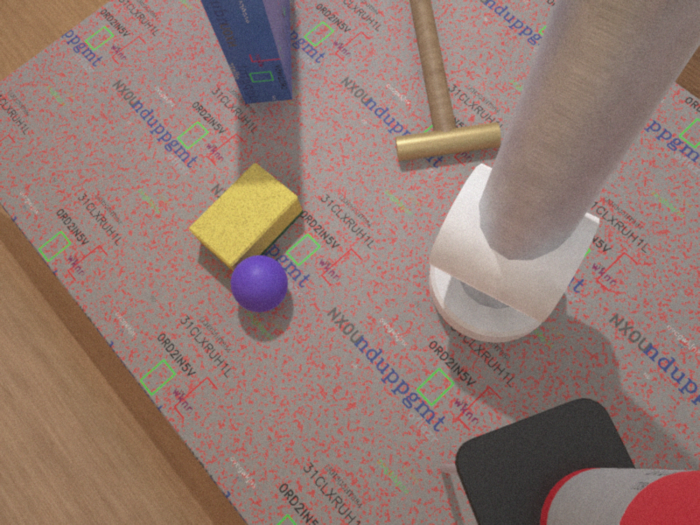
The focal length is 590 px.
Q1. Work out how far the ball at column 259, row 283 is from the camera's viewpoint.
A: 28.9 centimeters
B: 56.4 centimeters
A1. B

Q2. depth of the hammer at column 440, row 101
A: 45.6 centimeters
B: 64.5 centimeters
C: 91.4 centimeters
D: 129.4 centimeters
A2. B

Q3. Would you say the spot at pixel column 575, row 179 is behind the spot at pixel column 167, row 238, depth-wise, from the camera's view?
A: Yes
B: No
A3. B

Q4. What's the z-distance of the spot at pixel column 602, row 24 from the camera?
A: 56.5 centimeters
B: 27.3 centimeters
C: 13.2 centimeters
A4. B

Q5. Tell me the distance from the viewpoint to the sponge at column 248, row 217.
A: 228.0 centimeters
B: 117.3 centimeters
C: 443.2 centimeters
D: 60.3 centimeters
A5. D

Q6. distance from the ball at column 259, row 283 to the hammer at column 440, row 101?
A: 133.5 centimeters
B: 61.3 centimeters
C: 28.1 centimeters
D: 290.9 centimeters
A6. C

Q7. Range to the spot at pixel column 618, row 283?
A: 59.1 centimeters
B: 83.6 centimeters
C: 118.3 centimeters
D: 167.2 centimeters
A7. A

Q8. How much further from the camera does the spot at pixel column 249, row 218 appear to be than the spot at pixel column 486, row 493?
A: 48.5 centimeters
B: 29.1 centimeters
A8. B

